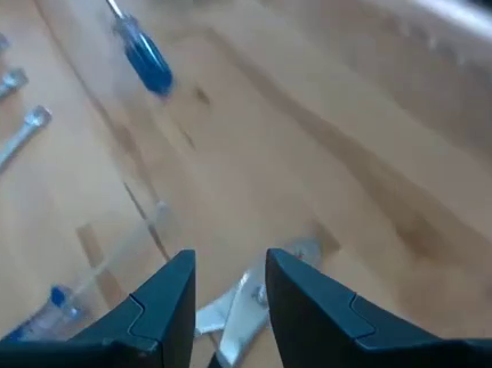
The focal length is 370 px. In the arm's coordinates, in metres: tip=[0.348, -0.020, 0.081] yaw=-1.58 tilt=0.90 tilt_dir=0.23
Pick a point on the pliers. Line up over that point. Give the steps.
Pliers: at (240, 319)
Spot straight below the gripper: (285, 327)
Error right in the picture ~ -0.022 m
Error up in the picture ~ 0.004 m
Picture right, in the arm's axes = (cos(yaw), sin(yaw)) = (cos(-1.58), sin(-1.58)) = (-0.009, -1.000)
Picture up, in the arm's axes = (-sin(yaw), cos(yaw)) = (1.000, -0.009)
Move = error right * picture right + error up * picture up = -0.022 * (-0.009, -1.000) + 0.004 * (1.000, -0.009) = (0.004, 0.022) m
Target = tip + move = (0.348, -0.020) + (0.004, 0.022) = (0.352, 0.002) m
Length of the move = sqrt(0.004**2 + 0.022**2) = 0.022 m
Lined up already (within 0.02 m)? 0.022 >= 0.02, so no
